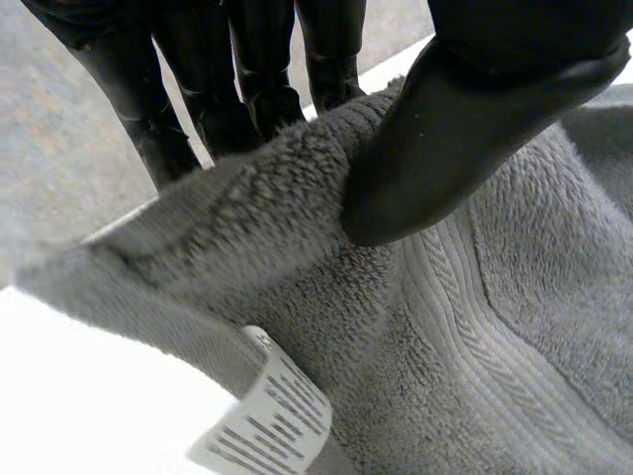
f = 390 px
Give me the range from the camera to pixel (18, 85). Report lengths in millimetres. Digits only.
514

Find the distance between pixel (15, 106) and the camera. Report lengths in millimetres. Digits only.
521

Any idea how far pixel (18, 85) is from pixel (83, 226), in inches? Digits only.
8.4

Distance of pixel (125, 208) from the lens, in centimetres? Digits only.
63.8

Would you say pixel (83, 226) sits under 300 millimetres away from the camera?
no

